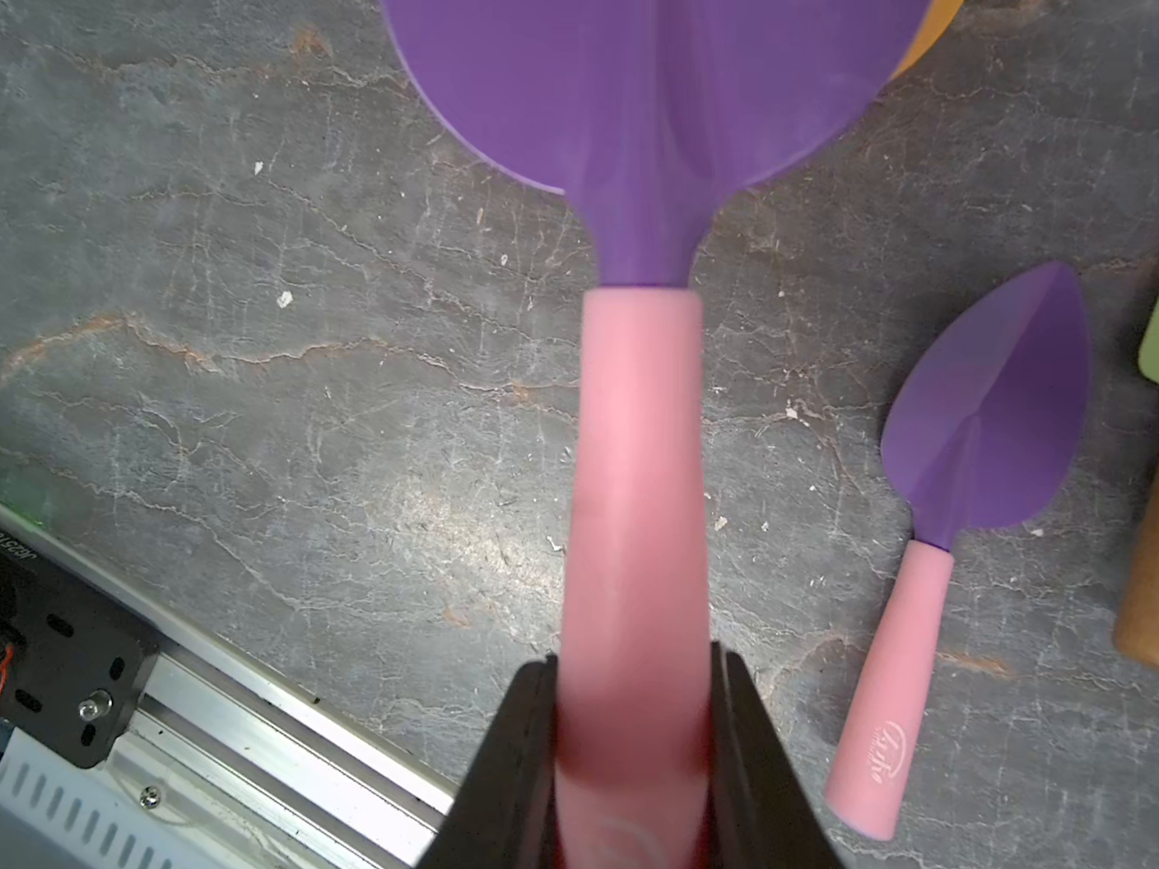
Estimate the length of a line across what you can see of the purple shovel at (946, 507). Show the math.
Real size ≈ 18.4 cm
Endpoints: (848, 712), (1063, 264)
Apparent size = sqrt((1063 - 848)^2 + (712 - 264)^2) = 497 px
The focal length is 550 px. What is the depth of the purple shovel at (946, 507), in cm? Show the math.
Depth = focal length * real size / apparent size = 550 * 18.4 / 497 = 20.4 cm
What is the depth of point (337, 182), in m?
0.258
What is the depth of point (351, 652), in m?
0.263
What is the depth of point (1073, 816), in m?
0.233
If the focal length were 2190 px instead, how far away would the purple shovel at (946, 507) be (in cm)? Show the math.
Depth = focal length * real size / apparent size = 2190 * 18.4 / 497 = 81.1 cm
